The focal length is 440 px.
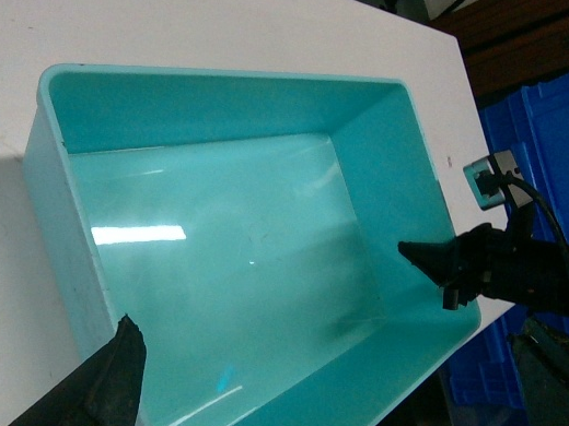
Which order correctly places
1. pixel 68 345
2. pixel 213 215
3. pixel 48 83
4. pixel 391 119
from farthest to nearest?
pixel 391 119 → pixel 213 215 → pixel 68 345 → pixel 48 83

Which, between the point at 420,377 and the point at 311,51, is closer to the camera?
the point at 420,377

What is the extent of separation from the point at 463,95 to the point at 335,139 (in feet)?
1.253

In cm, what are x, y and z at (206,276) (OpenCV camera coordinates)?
(-5.9, 4.8, 33.0)

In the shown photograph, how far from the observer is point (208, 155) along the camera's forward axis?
1.193 feet

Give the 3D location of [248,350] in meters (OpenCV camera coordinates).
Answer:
(-0.028, 0.108, 0.339)

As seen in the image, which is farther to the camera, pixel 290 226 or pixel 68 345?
pixel 290 226

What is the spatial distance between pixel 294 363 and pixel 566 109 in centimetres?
76.4

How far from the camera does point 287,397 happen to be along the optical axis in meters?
0.337

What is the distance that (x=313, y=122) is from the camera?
1.393 feet

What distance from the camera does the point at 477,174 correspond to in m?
0.334

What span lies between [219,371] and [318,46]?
14.51 inches

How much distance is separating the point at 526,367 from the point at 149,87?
216 mm

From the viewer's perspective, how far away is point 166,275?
0.309m

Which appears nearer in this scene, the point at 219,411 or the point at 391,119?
the point at 219,411

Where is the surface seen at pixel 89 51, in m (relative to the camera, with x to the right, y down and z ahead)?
(-0.139, -0.115, 0.324)

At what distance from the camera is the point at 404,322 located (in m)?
0.442

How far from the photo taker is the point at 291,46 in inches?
18.72

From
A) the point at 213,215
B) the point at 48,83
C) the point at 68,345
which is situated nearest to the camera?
the point at 48,83

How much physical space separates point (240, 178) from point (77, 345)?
7.17 inches

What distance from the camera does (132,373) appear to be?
8.7cm

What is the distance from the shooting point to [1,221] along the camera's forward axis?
0.849 ft

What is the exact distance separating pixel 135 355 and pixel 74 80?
0.525 ft
